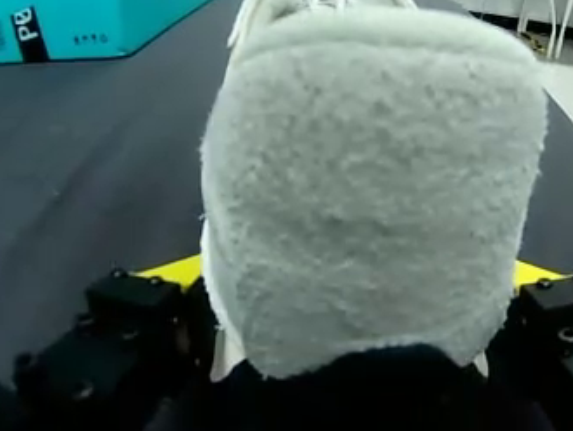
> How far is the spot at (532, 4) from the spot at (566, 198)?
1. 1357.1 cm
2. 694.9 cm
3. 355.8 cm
3
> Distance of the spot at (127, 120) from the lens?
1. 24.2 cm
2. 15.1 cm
1
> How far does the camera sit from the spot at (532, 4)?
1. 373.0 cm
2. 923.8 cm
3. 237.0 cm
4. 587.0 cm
3
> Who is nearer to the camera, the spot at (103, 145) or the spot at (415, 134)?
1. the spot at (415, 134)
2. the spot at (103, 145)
1
